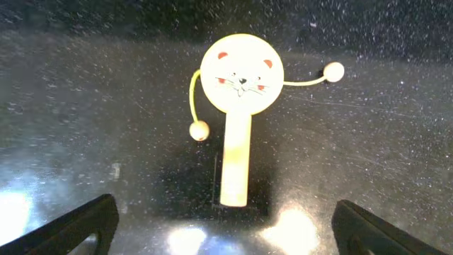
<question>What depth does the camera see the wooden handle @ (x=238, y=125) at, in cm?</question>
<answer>13.5 centimeters.</answer>
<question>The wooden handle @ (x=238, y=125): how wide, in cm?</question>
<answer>1.5 centimeters.</answer>
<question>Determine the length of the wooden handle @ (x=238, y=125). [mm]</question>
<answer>55 millimeters.</answer>
